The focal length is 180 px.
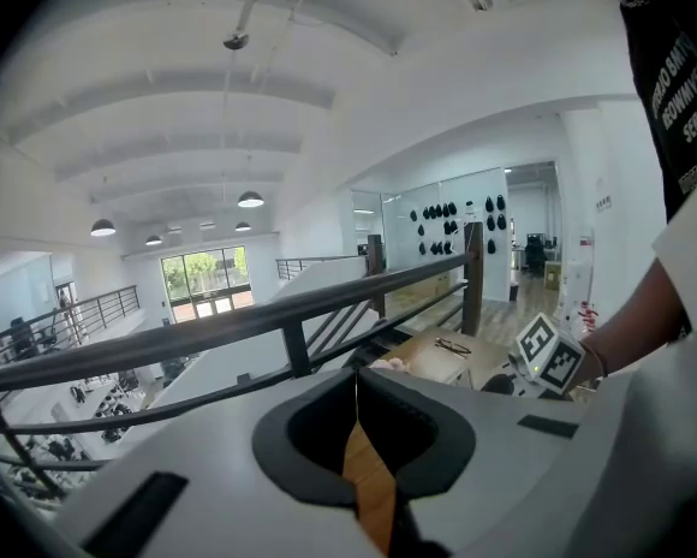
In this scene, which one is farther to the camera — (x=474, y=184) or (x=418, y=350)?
(x=474, y=184)

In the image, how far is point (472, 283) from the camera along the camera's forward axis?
1423 mm

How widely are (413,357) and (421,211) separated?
3.898m

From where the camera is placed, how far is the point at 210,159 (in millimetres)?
3146

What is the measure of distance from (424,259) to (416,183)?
1712 mm

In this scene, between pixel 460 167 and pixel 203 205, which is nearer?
pixel 460 167

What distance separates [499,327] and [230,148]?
563.2 cm

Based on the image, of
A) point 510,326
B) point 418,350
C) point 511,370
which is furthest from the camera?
point 510,326

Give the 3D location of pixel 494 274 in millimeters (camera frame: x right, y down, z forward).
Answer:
(2651, -81, 2761)

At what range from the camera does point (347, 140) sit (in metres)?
2.426

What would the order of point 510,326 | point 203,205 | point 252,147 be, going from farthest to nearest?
point 203,205 > point 252,147 > point 510,326

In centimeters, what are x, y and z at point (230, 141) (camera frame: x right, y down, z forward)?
(-246.6, -285.5, 285.3)

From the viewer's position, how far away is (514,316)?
81.27 inches

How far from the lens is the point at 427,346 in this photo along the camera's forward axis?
665 mm

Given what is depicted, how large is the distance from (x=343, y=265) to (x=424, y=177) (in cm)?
274.2

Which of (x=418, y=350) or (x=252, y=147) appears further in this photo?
(x=252, y=147)

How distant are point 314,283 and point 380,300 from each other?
1.075 metres

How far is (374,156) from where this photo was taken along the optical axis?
2125 millimetres

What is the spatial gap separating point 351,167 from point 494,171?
2499 millimetres

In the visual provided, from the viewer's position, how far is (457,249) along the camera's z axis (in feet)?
10.835

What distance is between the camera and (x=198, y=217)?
4434 mm

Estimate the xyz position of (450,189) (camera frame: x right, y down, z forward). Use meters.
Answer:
(2.022, -1.803, 3.129)

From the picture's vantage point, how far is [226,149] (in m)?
2.849
